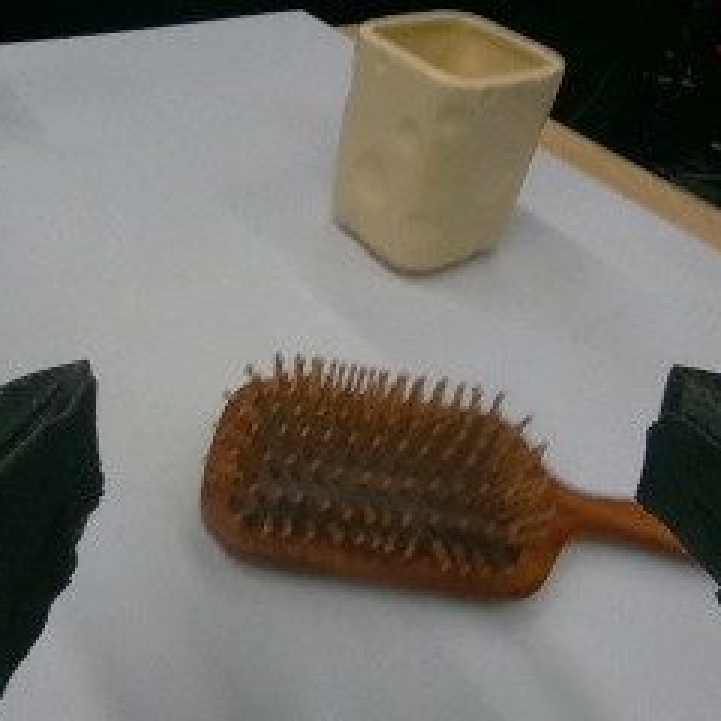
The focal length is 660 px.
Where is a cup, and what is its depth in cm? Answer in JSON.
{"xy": [455, 85], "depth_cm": 28.3}
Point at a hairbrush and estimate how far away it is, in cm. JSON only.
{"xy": [380, 482], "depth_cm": 22.4}
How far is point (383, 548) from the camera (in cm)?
21.8
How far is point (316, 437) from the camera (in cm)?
23.7
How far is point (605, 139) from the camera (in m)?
1.562
